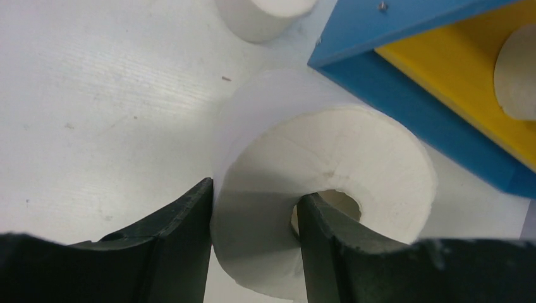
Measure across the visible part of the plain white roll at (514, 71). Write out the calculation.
Actual size ≈ 9.9 cm
Edge pixels: (514, 31), (514, 118)
Apparent size = 118 - 31 = 87 px
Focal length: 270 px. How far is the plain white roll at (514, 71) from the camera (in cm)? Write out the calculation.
Distance = focal length × actual size / apparent size = 270 × 9.9 / 87 = 30.7 cm
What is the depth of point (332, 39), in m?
0.355
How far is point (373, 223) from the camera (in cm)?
13.2
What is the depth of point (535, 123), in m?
0.350
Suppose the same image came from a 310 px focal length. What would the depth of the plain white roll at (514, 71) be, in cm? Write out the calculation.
Distance = focal length × actual size / apparent size = 310 × 9.9 / 87 = 35.3 cm
